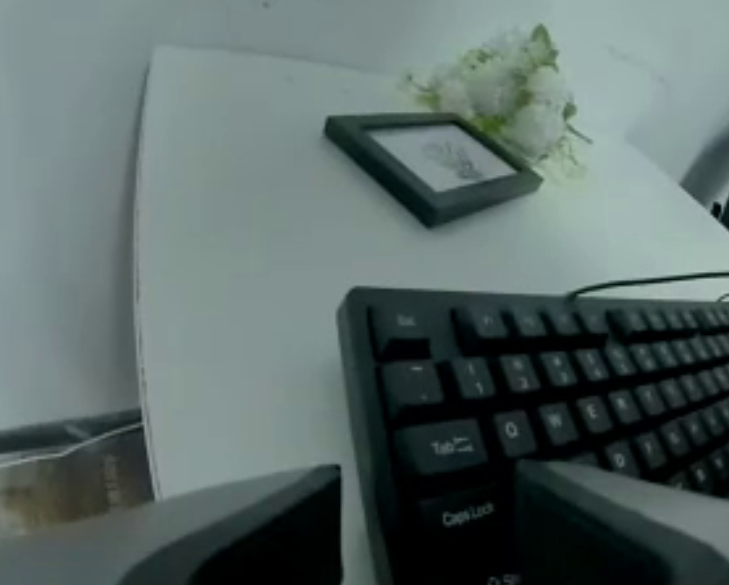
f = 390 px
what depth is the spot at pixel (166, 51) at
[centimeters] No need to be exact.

about 31 cm

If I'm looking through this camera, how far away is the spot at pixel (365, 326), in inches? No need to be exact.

about 4 in

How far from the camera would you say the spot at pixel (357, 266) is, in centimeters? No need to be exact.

about 20 cm

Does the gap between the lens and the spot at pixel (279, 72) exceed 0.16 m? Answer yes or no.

yes

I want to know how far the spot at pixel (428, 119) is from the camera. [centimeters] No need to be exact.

about 32 cm

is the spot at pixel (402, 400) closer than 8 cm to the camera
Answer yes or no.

no

